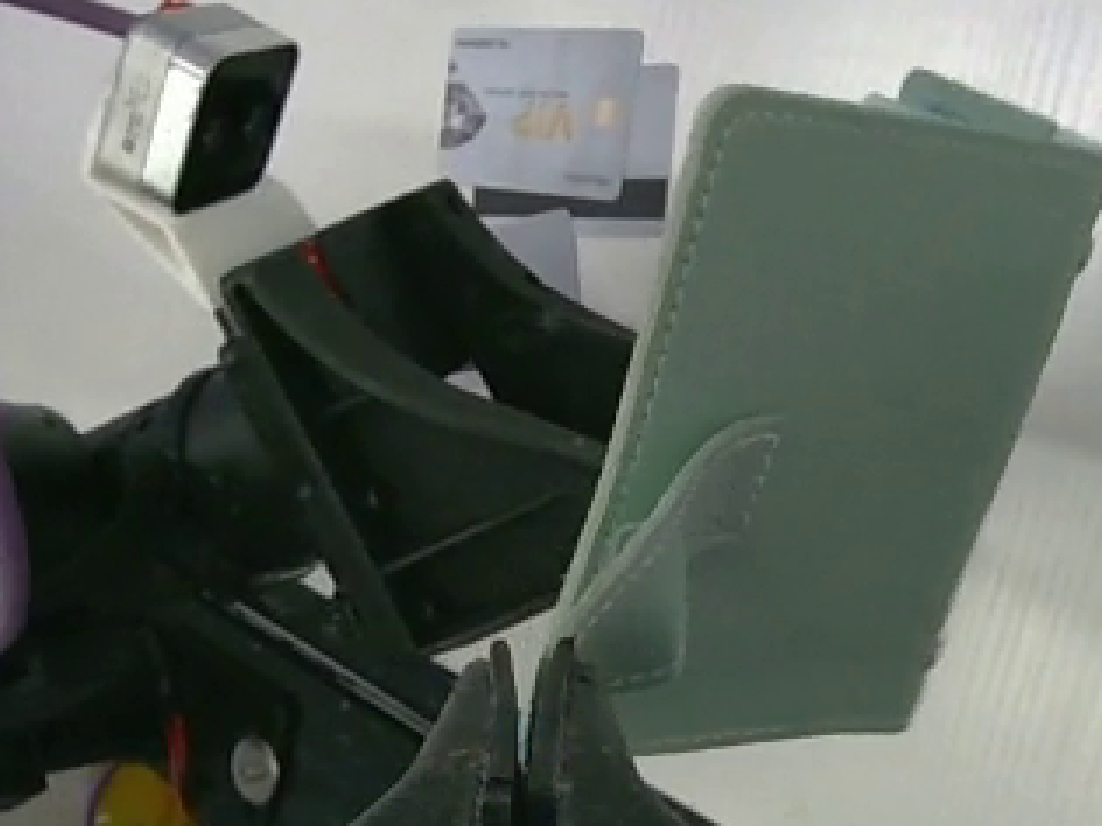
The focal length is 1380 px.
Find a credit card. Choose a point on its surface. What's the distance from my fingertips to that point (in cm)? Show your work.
Where the fingertips would meet: pixel (540, 679), depth ≈ 14.9 cm
Credit card: pixel (537, 113), depth ≈ 46.1 cm
Forward = object depth - fingertip depth = 46.1 - 14.9 = 31.2 cm
Right of the fingertips ≈ -1.4 cm
Down from the fingertips ≈ -14.8 cm
Straight-line distance = sqrt(forward^2 + right^2 + down^2) = sqrt(31.2^2 + (-1.4)^2 + (-14.8)^2) = 34.6 cm
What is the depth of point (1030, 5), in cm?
35.4
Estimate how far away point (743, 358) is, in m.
0.183
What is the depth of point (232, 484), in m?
0.355
